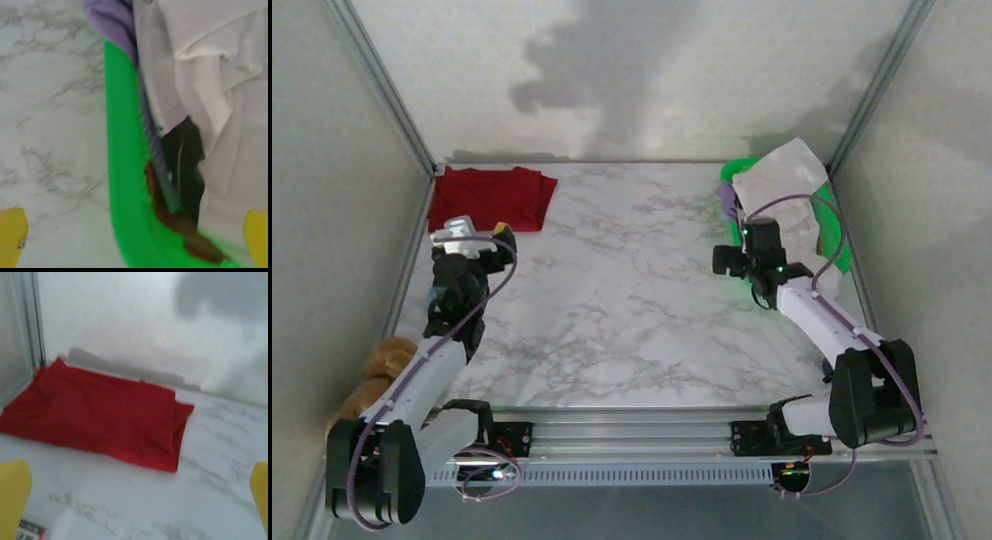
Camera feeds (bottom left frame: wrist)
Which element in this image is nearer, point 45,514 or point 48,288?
point 45,514

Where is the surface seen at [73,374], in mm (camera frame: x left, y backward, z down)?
(121, -442, -63)

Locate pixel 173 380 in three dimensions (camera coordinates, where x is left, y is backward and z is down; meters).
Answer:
(-0.097, -0.536, -0.064)

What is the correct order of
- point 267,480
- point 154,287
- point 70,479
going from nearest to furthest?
point 267,480
point 70,479
point 154,287

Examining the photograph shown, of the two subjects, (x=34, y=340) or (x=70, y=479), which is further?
(x=34, y=340)

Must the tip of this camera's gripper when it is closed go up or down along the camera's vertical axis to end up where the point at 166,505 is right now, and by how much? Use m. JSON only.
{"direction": "down", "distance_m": 0.109}

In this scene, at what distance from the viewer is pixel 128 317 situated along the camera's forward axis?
46.3 centimetres

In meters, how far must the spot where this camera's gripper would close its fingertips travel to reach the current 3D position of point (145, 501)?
0.233

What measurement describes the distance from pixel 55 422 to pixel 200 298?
34.8cm

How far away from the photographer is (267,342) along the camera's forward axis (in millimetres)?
438

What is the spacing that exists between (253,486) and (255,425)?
0.435m

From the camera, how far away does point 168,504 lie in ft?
1.003

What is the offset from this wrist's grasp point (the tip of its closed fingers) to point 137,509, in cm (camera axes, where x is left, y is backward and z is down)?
(-0.2, -19.8, 11.0)

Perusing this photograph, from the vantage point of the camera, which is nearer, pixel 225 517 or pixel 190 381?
pixel 225 517

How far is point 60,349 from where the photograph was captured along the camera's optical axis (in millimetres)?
543

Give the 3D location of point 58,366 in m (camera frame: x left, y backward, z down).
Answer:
(0.155, -0.451, -0.082)

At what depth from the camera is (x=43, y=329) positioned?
518 millimetres

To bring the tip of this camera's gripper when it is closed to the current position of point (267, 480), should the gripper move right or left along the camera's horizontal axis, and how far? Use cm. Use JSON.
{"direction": "right", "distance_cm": 4.8}

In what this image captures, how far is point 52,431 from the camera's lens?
342 mm

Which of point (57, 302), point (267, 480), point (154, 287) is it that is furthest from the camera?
point (57, 302)

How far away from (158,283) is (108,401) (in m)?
0.244

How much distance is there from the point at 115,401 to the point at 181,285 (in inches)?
9.91

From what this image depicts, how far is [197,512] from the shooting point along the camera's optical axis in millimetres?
302

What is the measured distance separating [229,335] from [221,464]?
0.261 m

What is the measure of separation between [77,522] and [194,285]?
431 millimetres

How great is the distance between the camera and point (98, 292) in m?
0.443

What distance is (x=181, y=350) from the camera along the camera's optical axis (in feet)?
1.591
